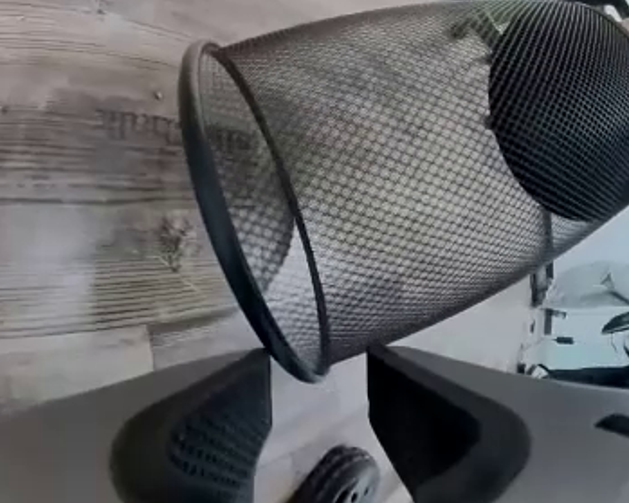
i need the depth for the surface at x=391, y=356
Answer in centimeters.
9.1

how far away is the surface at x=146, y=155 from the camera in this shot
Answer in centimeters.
20.7

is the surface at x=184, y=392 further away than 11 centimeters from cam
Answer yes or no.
No.

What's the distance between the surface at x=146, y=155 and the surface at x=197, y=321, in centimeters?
15.7

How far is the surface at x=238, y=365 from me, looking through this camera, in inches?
3.5

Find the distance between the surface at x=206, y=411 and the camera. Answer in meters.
0.067

